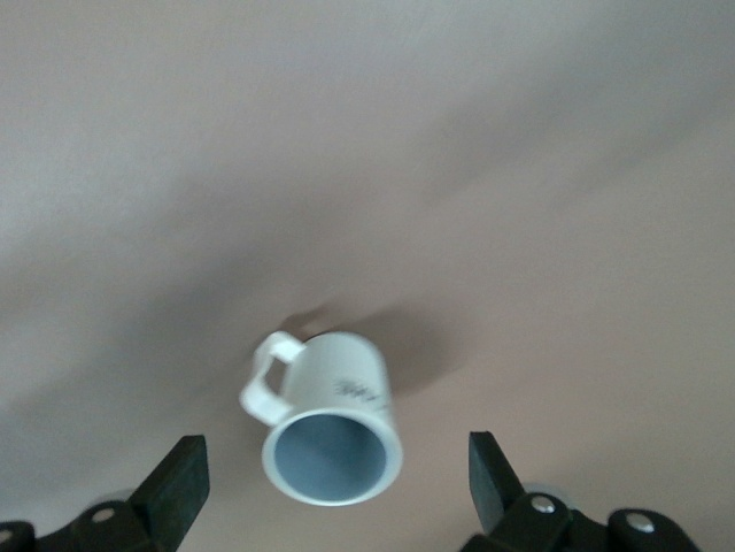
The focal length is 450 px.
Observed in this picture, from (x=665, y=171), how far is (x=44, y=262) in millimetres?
457

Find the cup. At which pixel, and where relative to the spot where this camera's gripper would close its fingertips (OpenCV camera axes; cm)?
(333, 428), offset (-1.6, 5.0, 16.0)

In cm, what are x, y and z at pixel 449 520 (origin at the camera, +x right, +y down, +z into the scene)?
(8.2, 25.2, 45.9)

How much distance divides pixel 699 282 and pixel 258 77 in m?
0.37

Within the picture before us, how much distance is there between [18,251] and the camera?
321mm

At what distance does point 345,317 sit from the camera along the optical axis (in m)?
0.36

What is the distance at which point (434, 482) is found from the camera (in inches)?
17.15

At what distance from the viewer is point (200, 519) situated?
0.44 metres

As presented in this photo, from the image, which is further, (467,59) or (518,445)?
(518,445)

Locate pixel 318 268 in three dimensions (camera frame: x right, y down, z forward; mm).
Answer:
(-39, -7, 339)

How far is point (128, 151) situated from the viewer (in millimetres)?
296

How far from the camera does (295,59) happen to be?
27.9 centimetres

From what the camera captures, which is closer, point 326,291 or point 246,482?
point 326,291

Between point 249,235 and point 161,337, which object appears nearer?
point 249,235

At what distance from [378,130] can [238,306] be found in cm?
17.0

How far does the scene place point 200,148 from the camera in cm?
29.9

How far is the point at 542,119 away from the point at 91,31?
29.1 centimetres

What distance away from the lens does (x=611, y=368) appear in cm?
38.7
